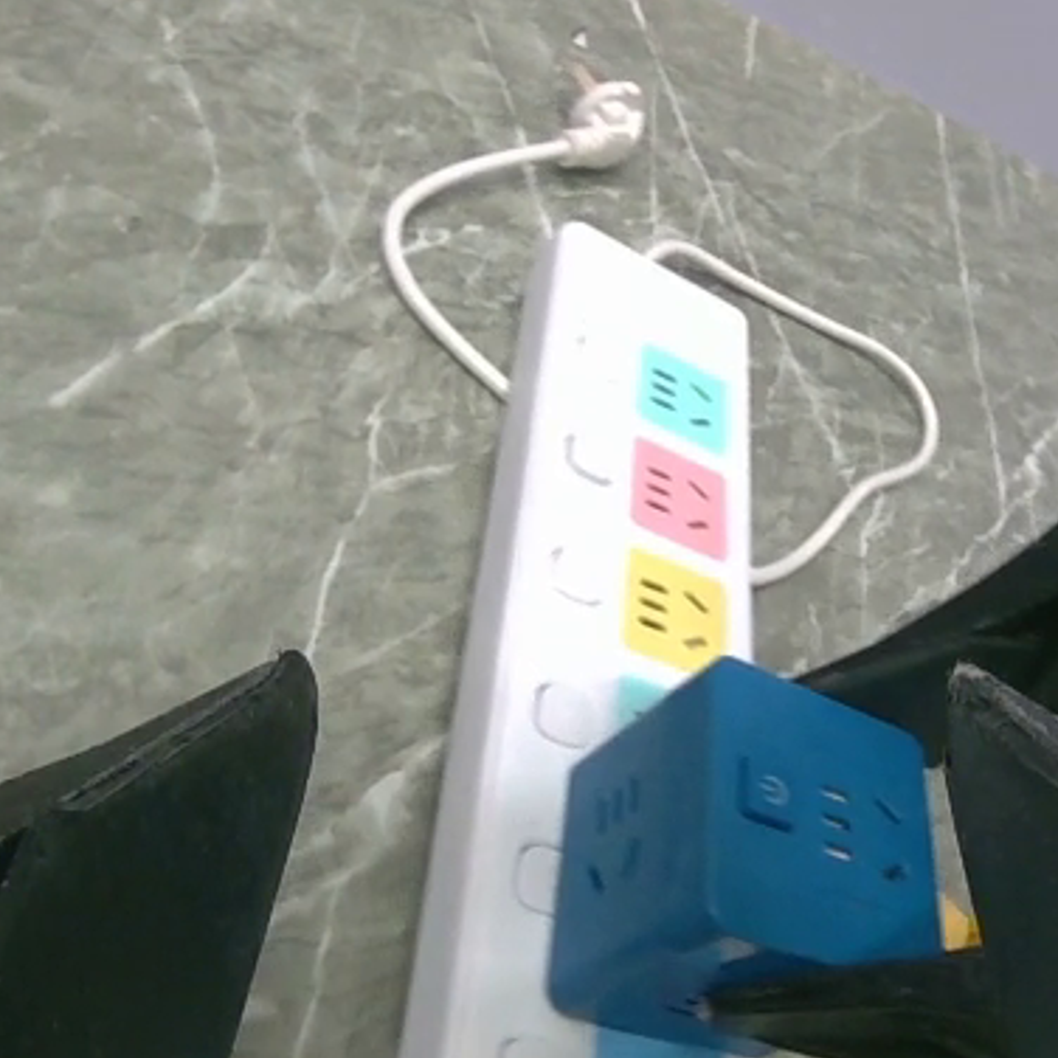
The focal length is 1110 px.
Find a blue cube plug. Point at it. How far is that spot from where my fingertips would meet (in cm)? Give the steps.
Where the fingertips would meet: pixel (627, 692), depth: about 14.9 cm
Blue cube plug: pixel (747, 834), depth: about 21.1 cm
Forward = object depth - fingertip depth = 21.1 - 14.9 = 6.2 cm
Right of the fingertips: about 2.0 cm
Down from the fingertips: about 3.4 cm
Straight-line distance = sqrt(forward^2 + right^2 + down^2) = sqrt(6.2^2 + 2.0^2 + 3.4^2) = 7.3 cm
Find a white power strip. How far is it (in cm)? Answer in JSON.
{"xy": [614, 555], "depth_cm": 31.0}
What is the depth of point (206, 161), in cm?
33.8
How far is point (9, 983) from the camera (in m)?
0.083
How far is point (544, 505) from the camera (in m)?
0.304
